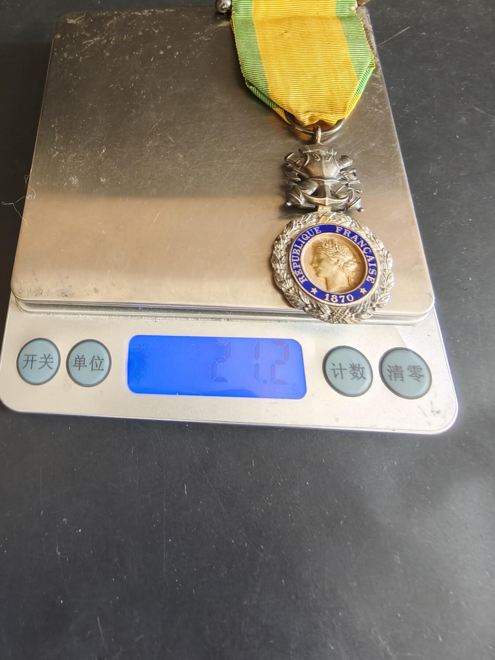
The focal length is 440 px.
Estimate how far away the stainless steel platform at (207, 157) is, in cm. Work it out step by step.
Endpoints: (13, 262), (428, 265)
Physical size ~ 11.5 cm
Size in the image = sqrt((428 - 13)**2 + (265 - 262)**2) = 415 px
Distance from the camera = focal length * physical size / size in the image = 440 * 11.5 / 415 = 12.2 cm
